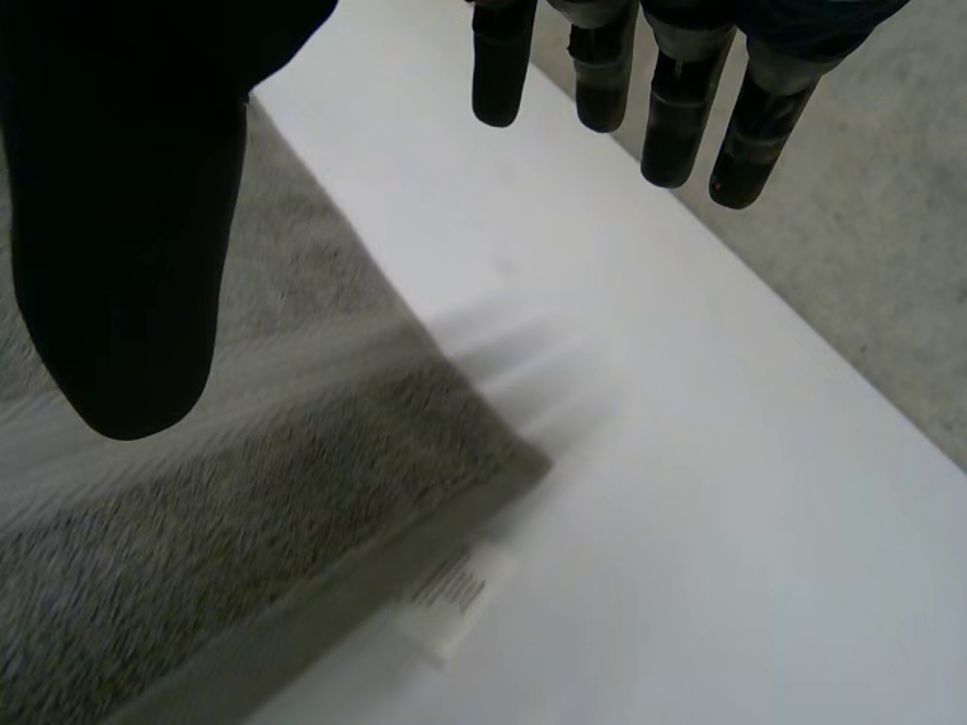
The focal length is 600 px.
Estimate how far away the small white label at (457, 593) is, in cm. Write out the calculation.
Actual size ≈ 2.2 cm
Edge pixels: (428, 572), (480, 611)
Size in pixels = √((480 - 428)² + (611 - 572)²) = 65 px
Depth = focal length × actual size / size in pixels = 600 × 2.2 / 65 = 20.3 cm
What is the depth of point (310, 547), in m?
0.182
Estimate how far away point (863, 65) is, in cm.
49.2
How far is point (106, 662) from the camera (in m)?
0.138
